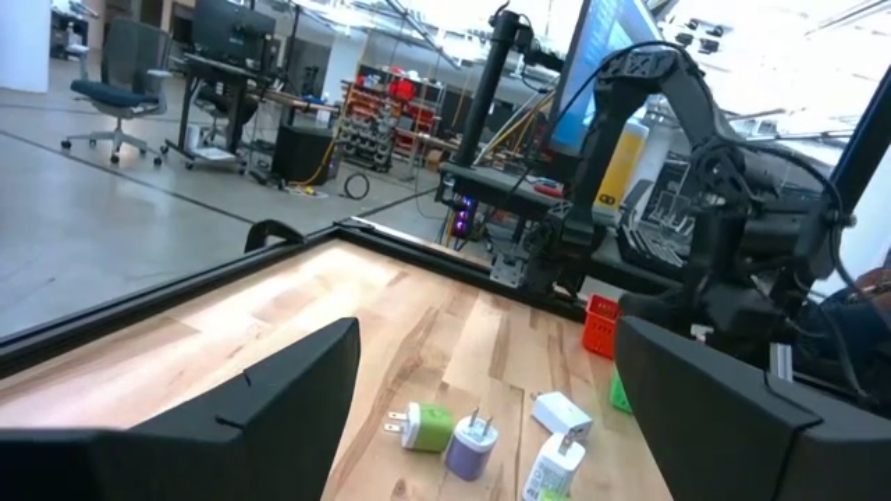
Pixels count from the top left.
> How far is the fingertip position from the white charger seen at column 564, row 419? Reply in plain English.
Approximately 35.0 centimetres.
